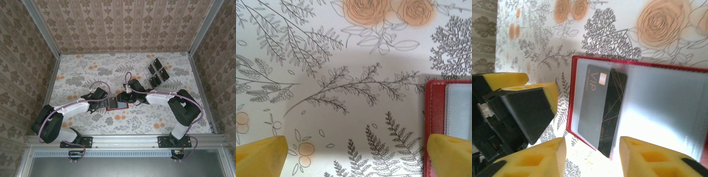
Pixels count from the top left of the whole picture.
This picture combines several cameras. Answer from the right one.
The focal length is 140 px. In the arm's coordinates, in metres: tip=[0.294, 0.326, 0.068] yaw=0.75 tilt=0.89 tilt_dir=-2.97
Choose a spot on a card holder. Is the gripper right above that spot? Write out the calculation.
Card holder: pixel (649, 103)
Where the gripper would land: (635, 126)
Offset right in the image ≈ 0.014 m
Offset up in the image ≈ 0.022 m
Image right, in the arm's axes = (cos(yaw), sin(yaw)) = (cos(0.75), sin(0.75)) = (0.732, 0.682)
Image up, in the arm's axes = (-sin(yaw), cos(yaw)) = (-0.682, 0.732)
Move = offset right × image right + offset up × image up = 0.014 × (0.732, 0.682) + 0.022 × (-0.682, 0.732) = (-0.005, 0.026) m
Goal = tip + move = (0.294, 0.326) + (-0.005, 0.026) = (0.289, 0.352) m
Distance to move = √((-0.005)² + 0.026²) = 0.026 m
Lined up (within 0.02 m)? 0.026 ≥ 0.02, so no
